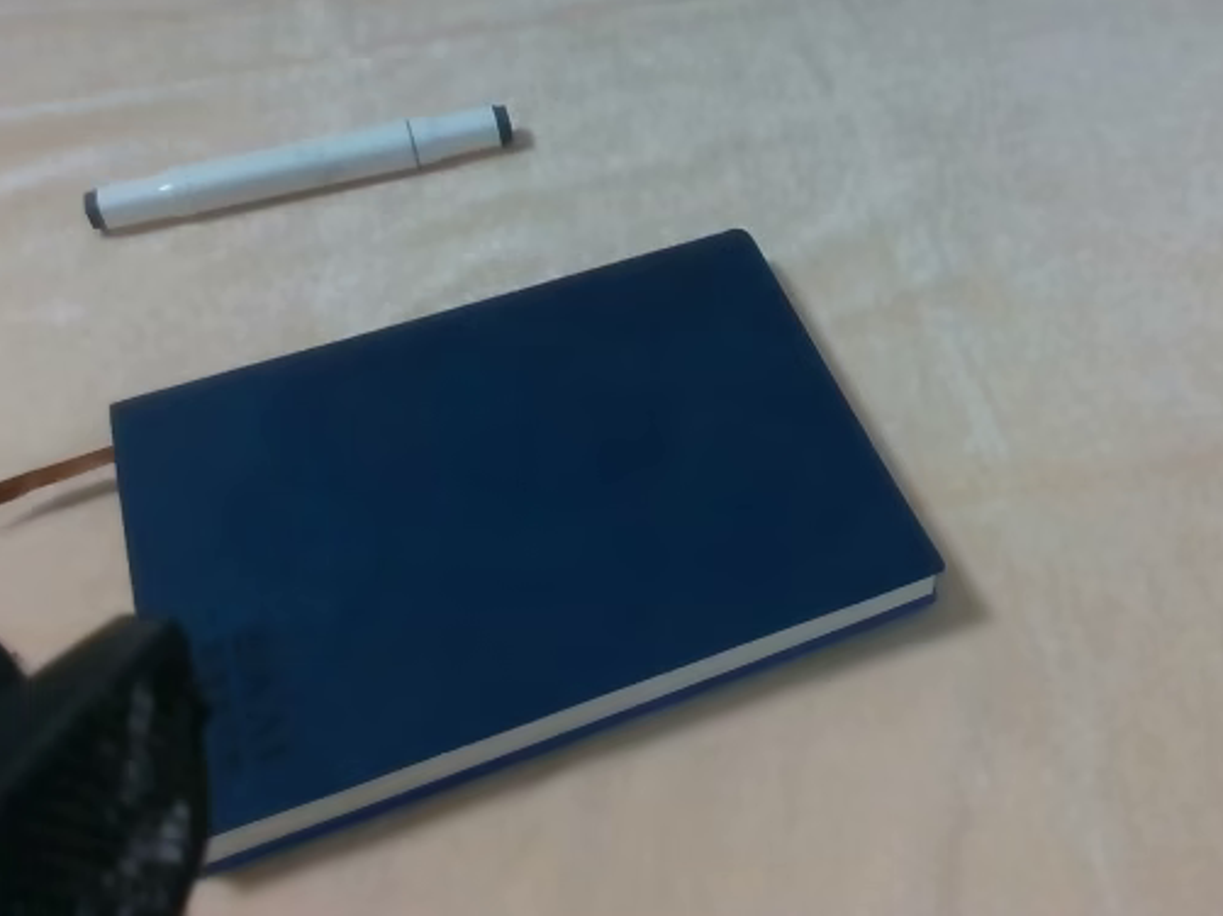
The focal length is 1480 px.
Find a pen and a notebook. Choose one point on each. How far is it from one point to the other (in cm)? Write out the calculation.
Pen: pixel (303, 166), depth ≈ 52.4 cm
Notebook: pixel (517, 527), depth ≈ 41.7 cm
Gap in the image plane ≈ 14.4 cm
Depth gap = 52.4 - 41.7 = 10.7 cm
Distance = sqrt(gap in the image plane^2 + depth gap^2) = sqrt(14.4^2 + 10.7^2) = 17.9 cm
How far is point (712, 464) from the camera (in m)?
0.430
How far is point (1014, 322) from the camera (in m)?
0.487
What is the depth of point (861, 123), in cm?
55.5
